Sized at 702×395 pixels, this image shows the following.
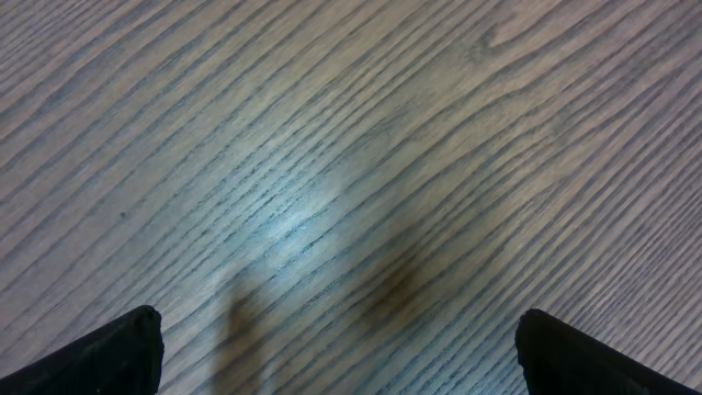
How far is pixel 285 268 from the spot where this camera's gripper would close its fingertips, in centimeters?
6.0

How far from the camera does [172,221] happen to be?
152 mm

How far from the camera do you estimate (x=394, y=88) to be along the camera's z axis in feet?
0.53

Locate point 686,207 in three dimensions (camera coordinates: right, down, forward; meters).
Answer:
(0.147, 0.005, 0.153)

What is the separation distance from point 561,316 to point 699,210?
78 millimetres

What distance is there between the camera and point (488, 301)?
5.82 inches

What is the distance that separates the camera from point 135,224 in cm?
15.1

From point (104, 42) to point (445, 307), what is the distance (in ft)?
0.64

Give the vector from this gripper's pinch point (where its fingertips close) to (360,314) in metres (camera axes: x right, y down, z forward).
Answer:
(0.005, 0.014, 0.052)

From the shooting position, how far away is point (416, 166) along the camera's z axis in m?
0.16

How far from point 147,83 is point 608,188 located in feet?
0.69

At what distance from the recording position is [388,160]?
15.6 centimetres

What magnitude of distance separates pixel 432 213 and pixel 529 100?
0.07m

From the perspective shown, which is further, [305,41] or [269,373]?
[305,41]

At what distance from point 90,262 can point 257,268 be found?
0.07m

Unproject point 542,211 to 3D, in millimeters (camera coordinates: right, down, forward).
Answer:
(84, 7, 153)

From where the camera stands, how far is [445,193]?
15.4cm

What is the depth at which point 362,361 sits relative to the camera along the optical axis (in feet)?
0.47

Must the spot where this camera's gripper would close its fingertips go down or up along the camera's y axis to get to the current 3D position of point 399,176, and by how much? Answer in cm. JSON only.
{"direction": "up", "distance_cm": 4.4}

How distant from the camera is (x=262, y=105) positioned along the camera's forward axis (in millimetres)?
159

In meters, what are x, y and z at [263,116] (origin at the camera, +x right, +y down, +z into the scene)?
(-0.037, -0.035, 0.159)

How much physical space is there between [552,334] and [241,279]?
0.373 feet

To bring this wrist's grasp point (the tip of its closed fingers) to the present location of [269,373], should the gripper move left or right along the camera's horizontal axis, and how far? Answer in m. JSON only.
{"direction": "left", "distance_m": 0.032}
